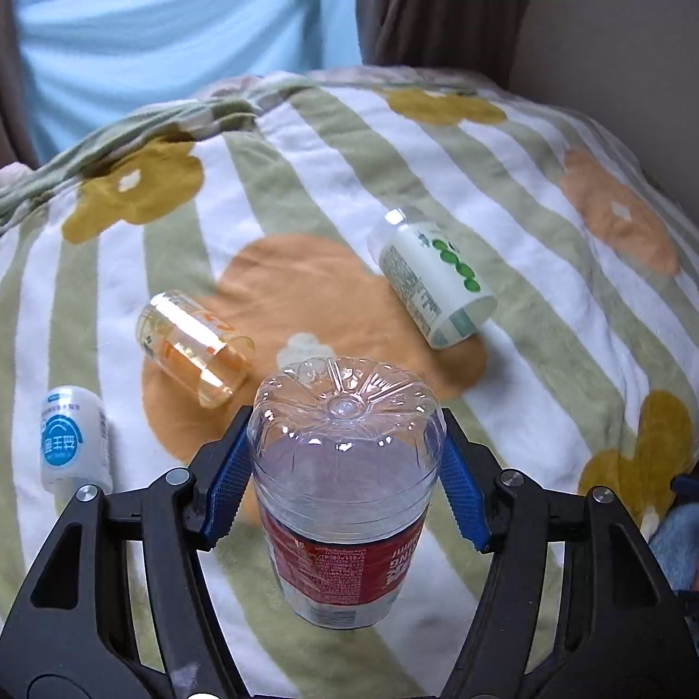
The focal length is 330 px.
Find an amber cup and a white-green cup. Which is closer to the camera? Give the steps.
Amber cup: pixel (196, 347), depth ≈ 21.0 cm
White-green cup: pixel (435, 280), depth ≈ 23.2 cm
Compare the depths: 21.0 < 23.2
Closer: amber cup
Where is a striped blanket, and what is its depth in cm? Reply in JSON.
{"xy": [535, 178], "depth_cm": 41.8}
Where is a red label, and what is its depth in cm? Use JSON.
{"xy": [344, 573], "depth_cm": 9.6}
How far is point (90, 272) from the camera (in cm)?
31.0
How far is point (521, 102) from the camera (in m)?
0.561
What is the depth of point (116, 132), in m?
0.424
